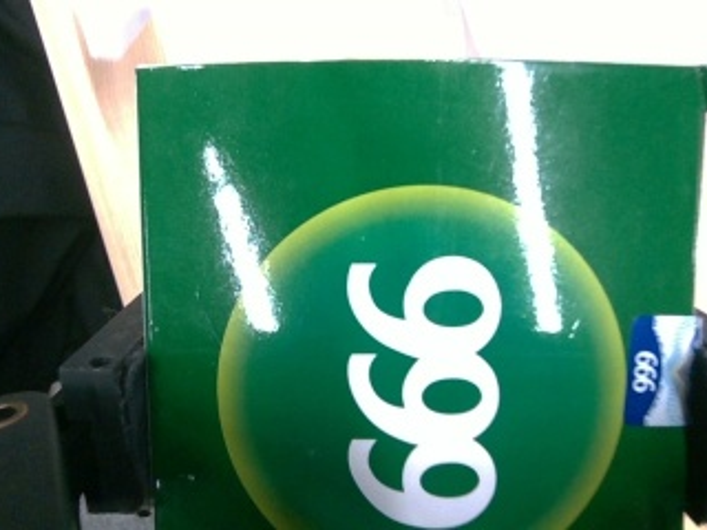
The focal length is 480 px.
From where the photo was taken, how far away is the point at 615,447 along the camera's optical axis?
0.07 metres

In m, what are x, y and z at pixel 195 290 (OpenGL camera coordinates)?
(-0.022, -0.004, -0.067)

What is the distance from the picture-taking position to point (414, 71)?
63 millimetres

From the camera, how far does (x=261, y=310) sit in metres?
0.07

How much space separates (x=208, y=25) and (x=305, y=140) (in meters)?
0.27

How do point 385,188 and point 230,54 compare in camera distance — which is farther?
point 230,54

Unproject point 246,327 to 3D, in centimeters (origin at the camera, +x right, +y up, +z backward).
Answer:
(-1.5, -0.9, -6.7)

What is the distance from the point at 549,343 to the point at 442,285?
1.7 cm

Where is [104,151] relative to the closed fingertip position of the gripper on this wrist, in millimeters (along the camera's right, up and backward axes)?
(-147, 70, -153)

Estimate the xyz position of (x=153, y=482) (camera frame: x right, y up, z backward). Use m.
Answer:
(-0.029, -0.032, -0.070)

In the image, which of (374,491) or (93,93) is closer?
(374,491)

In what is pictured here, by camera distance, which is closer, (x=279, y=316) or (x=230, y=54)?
(x=279, y=316)

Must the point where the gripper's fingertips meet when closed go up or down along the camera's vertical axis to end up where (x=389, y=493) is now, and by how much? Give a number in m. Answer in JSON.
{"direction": "down", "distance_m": 0.026}

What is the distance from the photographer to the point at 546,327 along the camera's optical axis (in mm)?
67

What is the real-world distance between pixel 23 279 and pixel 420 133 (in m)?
0.30

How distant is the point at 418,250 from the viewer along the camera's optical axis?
65mm

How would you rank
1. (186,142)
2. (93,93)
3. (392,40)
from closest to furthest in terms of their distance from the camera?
1. (186,142)
2. (93,93)
3. (392,40)

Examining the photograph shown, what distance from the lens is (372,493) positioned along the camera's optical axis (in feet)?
0.23

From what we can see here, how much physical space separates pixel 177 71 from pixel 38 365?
1.100 ft

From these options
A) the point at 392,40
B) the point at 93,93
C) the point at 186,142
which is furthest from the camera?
the point at 392,40

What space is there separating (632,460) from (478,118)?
0.179 ft

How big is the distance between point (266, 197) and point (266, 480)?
0.133 feet

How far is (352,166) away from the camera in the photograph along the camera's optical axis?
6.4 centimetres

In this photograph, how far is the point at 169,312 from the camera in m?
0.07

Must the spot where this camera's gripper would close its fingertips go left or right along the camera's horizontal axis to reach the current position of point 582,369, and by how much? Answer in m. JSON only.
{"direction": "right", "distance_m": 0.023}

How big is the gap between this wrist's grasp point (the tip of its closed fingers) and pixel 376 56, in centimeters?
23.5

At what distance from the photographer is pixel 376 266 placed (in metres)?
0.07
